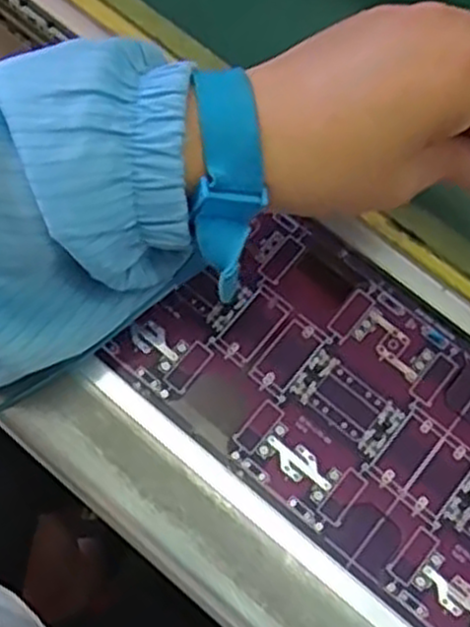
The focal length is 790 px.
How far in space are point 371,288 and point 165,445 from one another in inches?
4.74

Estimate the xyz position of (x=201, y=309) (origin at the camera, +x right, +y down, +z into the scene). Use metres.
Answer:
(-0.015, -0.002, 0.356)

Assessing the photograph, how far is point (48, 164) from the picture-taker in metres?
0.25

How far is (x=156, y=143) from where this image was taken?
259 mm

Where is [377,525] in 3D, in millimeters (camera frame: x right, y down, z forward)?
(60, 90, 340)

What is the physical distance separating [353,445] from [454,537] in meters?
0.06

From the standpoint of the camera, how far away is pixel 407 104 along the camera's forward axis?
0.26 m

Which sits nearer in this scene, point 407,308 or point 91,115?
point 91,115

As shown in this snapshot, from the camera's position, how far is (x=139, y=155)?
0.848ft

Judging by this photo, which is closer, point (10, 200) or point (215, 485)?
point (10, 200)

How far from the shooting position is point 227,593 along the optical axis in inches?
12.39

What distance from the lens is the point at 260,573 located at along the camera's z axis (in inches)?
12.47

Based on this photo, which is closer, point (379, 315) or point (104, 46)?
point (104, 46)

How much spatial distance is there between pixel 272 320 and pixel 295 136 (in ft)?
0.37

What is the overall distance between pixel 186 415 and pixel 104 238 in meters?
0.10

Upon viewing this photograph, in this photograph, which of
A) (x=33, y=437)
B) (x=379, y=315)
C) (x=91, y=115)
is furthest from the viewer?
(x=379, y=315)

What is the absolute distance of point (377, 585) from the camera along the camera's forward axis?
1.092 ft

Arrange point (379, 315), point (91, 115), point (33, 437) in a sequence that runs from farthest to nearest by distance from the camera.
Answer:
point (379, 315)
point (33, 437)
point (91, 115)

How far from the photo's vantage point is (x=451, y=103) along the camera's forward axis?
26.8 centimetres

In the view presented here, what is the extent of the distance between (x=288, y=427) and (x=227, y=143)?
137 millimetres

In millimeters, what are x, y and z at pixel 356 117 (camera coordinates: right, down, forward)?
(39, -64, 262)

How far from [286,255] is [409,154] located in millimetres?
102

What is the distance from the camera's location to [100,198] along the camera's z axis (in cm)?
25.8
